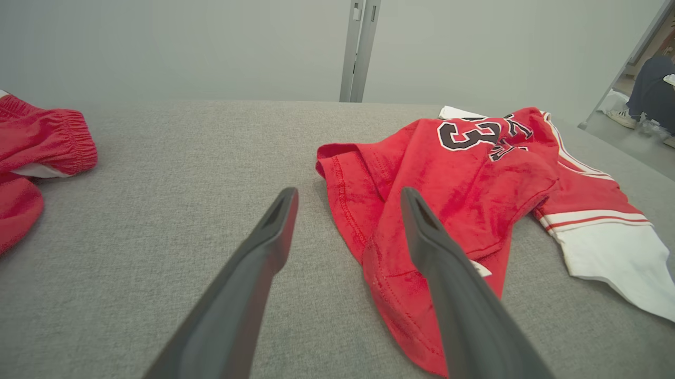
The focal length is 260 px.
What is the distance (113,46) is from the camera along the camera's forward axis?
0.540m

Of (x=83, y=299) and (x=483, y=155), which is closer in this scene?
(x=83, y=299)

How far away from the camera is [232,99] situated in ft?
2.233

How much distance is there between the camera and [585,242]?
9.43 inches

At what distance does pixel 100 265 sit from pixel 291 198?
0.163 m

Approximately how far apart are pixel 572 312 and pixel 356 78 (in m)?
0.690

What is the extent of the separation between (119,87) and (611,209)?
922 mm

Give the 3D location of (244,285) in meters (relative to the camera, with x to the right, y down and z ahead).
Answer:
(-0.024, 0.027, 0.066)

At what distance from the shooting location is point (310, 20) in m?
0.617

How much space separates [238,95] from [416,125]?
1.772ft

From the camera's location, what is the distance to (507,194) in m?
0.234

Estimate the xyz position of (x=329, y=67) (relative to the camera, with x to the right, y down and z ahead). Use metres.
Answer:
(-0.019, -0.312, 0.698)

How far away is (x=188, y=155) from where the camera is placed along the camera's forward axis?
10.33 inches

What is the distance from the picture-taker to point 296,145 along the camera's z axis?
11.89 inches

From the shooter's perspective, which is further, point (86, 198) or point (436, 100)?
point (436, 100)

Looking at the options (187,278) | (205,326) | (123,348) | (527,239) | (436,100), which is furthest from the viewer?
(436,100)

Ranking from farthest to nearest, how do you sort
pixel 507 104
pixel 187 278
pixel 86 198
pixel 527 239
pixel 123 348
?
1. pixel 507 104
2. pixel 527 239
3. pixel 86 198
4. pixel 187 278
5. pixel 123 348

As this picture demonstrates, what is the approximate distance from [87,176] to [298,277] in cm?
21.6

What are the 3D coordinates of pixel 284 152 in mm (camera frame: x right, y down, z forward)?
(-58, -33, 288)

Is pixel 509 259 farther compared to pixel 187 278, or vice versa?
pixel 509 259

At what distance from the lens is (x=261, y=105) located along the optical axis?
0.398m

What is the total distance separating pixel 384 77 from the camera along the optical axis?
2.483ft

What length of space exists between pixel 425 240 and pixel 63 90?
84.8 cm
